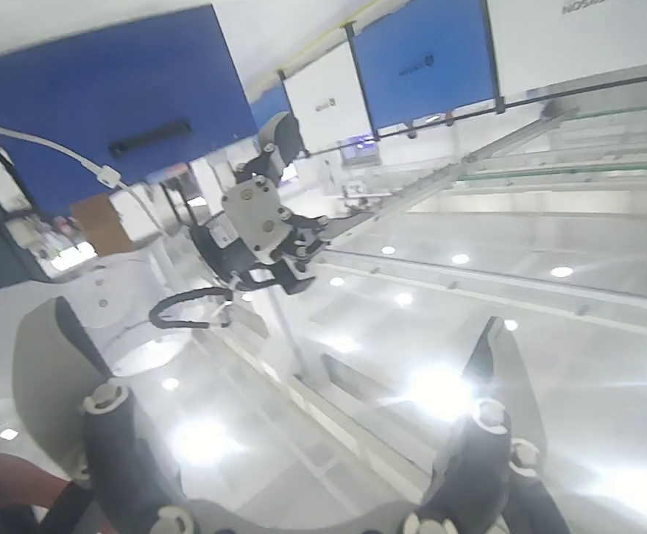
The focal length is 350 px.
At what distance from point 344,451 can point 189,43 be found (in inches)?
182.27

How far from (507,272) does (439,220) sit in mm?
1714

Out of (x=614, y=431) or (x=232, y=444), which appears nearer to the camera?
(x=614, y=431)

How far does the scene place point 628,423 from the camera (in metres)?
3.299

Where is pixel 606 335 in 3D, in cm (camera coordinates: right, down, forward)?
(306.2, 73.1, 379.2)

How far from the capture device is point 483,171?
17.792 feet

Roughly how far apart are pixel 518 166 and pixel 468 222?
104.3cm

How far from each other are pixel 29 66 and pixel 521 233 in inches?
220.50

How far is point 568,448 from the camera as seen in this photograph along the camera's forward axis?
349.5 cm

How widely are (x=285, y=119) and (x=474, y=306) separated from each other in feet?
16.529

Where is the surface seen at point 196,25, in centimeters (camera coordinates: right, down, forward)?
(-19.6, -37.2, 55.7)

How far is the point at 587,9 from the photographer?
2.342 metres

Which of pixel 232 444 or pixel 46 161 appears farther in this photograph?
pixel 232 444

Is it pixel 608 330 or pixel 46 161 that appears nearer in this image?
pixel 46 161

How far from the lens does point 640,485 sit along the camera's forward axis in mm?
2990

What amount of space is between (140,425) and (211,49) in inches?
26.09

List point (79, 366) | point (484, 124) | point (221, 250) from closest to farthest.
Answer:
point (79, 366) → point (221, 250) → point (484, 124)

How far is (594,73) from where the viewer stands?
2.485 metres

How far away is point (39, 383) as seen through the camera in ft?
0.258

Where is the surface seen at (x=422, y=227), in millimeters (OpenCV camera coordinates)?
(1683, -670, 6235)

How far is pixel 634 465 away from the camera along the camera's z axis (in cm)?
310.0

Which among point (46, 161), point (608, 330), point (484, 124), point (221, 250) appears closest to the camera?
point (221, 250)

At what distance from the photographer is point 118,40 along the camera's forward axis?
0.491 metres
